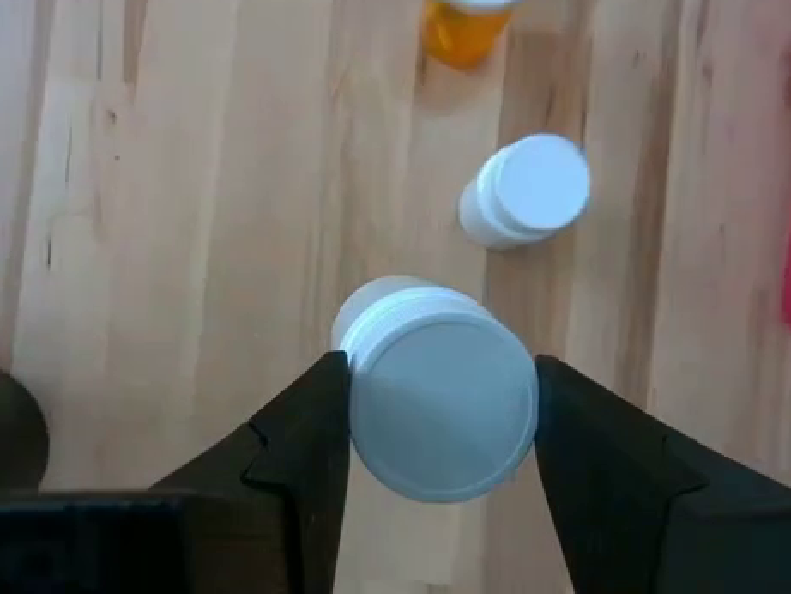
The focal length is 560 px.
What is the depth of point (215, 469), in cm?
6.4
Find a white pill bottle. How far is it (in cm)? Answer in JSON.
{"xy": [434, 397], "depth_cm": 9.8}
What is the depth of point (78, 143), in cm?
26.7
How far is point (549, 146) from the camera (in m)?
0.20
